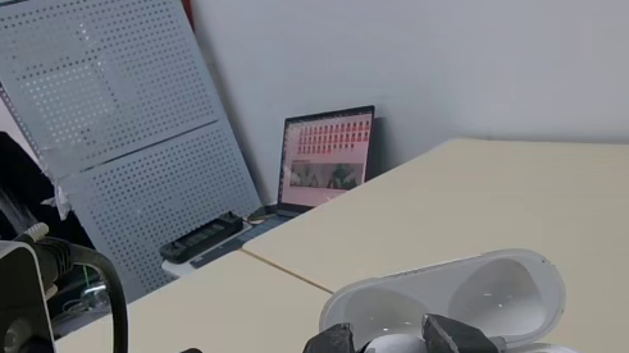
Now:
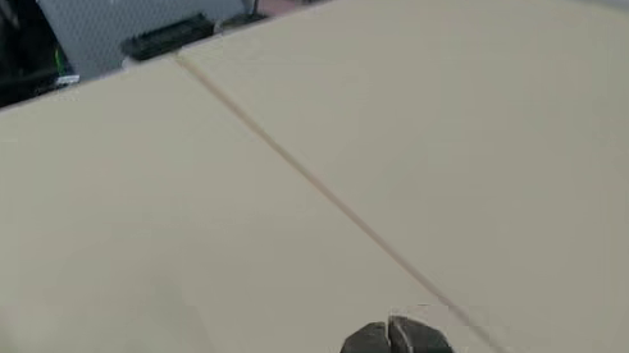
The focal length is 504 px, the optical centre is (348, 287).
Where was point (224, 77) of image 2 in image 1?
[299, 265]
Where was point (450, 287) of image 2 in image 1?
out of view
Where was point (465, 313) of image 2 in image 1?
out of view
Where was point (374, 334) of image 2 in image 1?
on the gripper
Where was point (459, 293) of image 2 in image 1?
out of view
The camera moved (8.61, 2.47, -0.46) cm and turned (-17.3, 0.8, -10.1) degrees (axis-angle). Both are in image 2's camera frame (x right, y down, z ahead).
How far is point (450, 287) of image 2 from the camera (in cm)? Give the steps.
Same point in image 1: out of view, so can't triangulate
Estimated depth ≈ 26.6 cm
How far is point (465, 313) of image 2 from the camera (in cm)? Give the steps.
Same point in image 1: out of view, so can't triangulate
Estimated depth ≈ 25.1 cm
